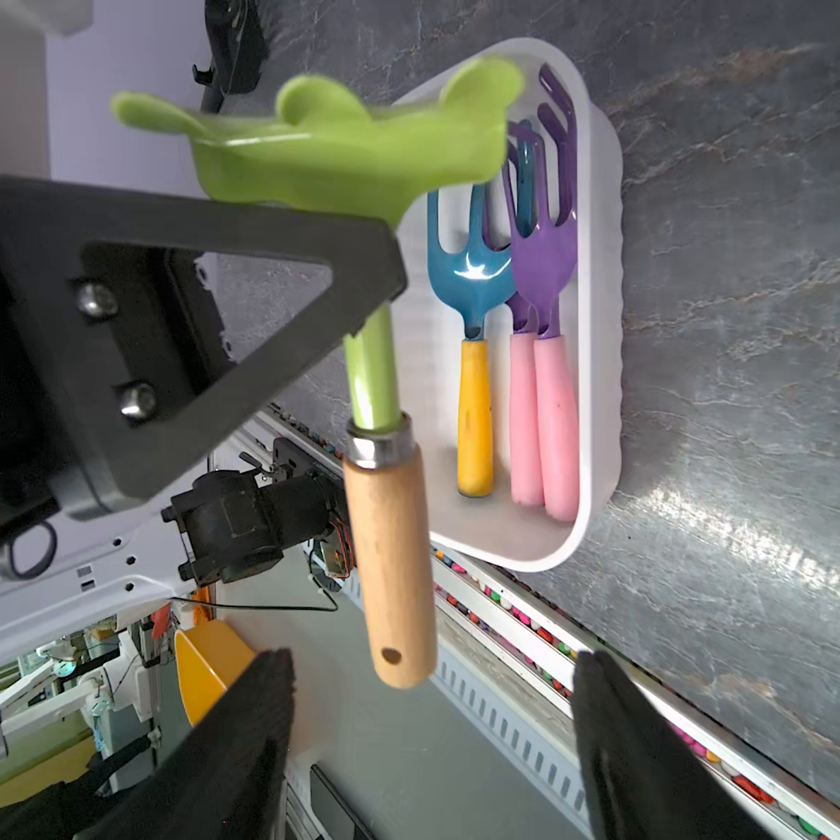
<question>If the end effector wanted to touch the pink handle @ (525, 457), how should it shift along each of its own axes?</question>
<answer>right by 58 mm, down by 65 mm and forward by 187 mm</answer>
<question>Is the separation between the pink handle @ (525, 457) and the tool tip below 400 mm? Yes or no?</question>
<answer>yes</answer>
